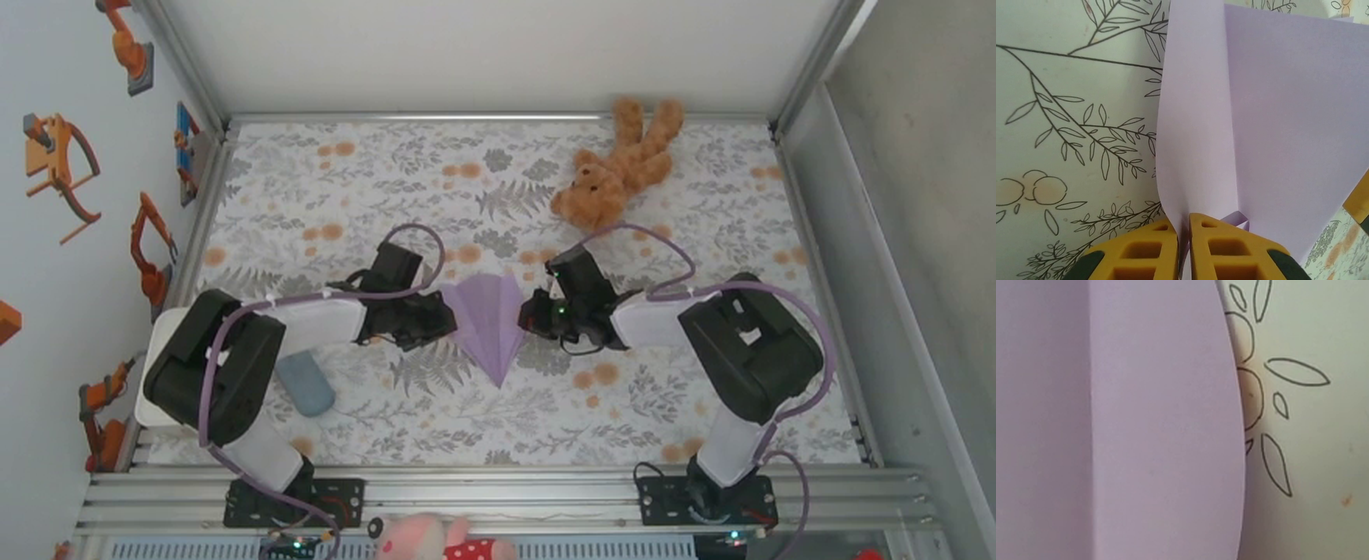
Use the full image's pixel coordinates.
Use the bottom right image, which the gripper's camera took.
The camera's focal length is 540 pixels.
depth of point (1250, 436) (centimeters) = 8.7
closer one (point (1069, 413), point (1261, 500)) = point (1261, 500)
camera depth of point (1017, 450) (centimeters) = 10.5
